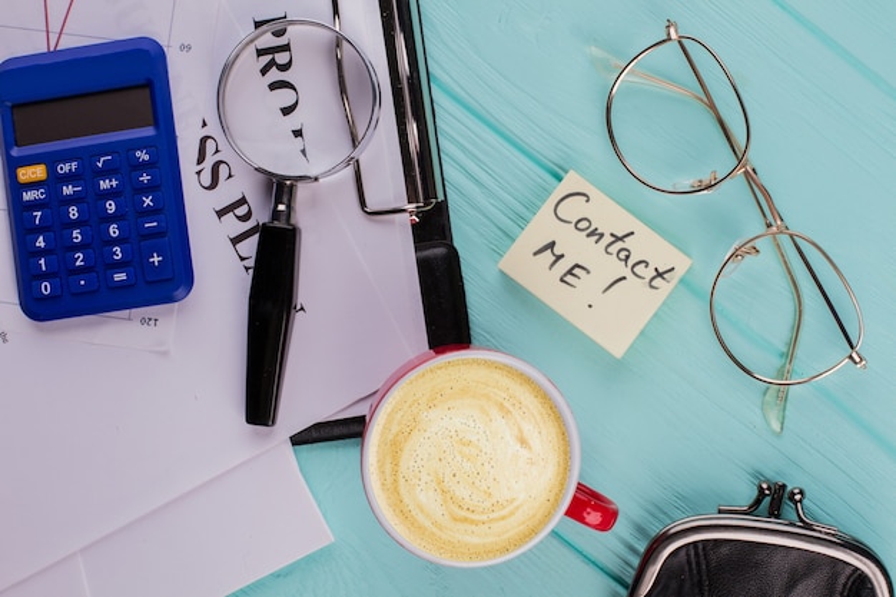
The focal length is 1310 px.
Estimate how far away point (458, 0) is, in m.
0.489
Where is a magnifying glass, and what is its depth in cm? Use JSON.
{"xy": [289, 145], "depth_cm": 49.0}
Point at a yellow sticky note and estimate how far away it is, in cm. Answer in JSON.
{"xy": [594, 264], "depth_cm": 49.2}
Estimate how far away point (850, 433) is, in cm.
49.7
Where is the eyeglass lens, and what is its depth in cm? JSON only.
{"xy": [677, 119], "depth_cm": 49.3}
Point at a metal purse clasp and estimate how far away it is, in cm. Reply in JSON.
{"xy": [777, 504], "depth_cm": 49.4}
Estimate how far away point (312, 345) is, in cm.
49.5
